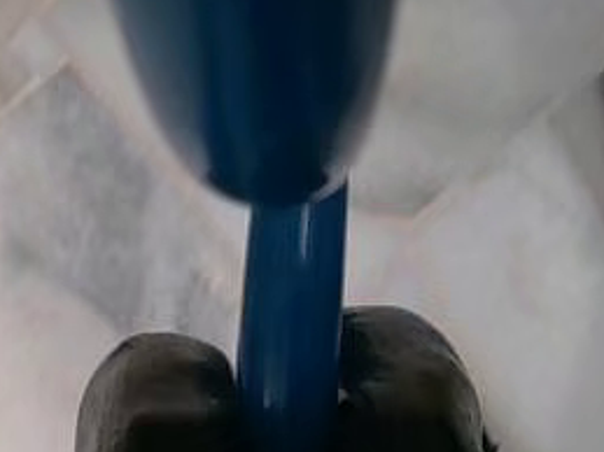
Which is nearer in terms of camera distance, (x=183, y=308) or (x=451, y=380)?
(x=451, y=380)

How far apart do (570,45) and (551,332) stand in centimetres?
18.8

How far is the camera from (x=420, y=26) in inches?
26.02

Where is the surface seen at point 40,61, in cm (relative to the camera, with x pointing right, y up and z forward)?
(-18.7, 11.8, 67.7)

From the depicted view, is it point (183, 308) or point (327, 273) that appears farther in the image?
point (183, 308)

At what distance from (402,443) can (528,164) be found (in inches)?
23.30

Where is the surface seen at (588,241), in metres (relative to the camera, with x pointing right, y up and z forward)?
(0.183, -0.011, 0.637)

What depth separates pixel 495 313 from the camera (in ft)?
2.080

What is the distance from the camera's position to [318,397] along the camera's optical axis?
0.078 m

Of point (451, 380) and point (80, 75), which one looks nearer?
point (451, 380)

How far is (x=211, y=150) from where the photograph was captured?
3.04 inches

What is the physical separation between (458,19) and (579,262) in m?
0.179

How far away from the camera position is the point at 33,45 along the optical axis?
0.679 metres

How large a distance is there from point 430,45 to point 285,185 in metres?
0.599

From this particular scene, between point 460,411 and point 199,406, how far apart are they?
0.022 m

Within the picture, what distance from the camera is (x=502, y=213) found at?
2.107 feet

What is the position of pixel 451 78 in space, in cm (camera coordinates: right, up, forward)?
(9.7, 9.7, 65.5)

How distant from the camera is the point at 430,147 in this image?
65.0 centimetres

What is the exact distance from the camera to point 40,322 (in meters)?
0.657

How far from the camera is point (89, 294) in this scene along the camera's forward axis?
65.6 cm

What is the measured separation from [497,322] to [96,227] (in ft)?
0.918
